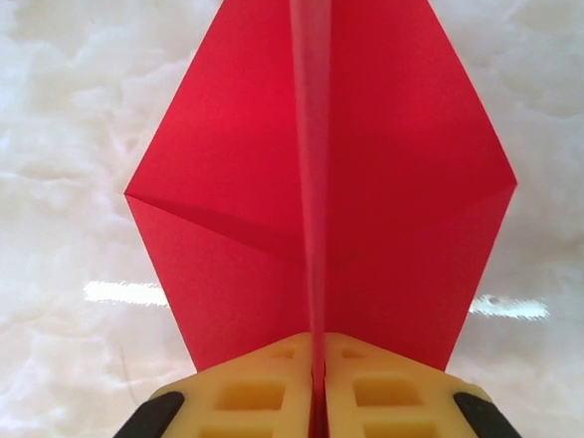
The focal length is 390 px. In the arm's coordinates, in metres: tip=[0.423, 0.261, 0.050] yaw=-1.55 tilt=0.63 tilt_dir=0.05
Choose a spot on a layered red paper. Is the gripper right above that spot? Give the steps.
Layered red paper: at (374, 149)
Where the gripper would land: (322, 329)
Offset right in the picture ≈ 0.014 m
Offset up in the picture ≈ 0.050 m
Picture right, in the arm's axes = (cos(yaw), sin(yaw)) = (cos(-1.55), sin(-1.55)) = (0.021, -1.000)
Picture up, in the arm's axes = (-sin(yaw), cos(yaw)) = (1.000, 0.021)
Move = offset right × picture right + offset up × picture up = 0.014 × (0.021, -1.000) + 0.050 × (1.000, 0.021) = (0.050, -0.013) m
Target = tip + move = (0.423, 0.261) + (0.050, -0.013) = (0.473, 0.248) m
Distance to move = √(0.050² + (-0.013)²) = 0.052 m
Lined up (within 0.02 m)? 0.052 ≥ 0.02, so no
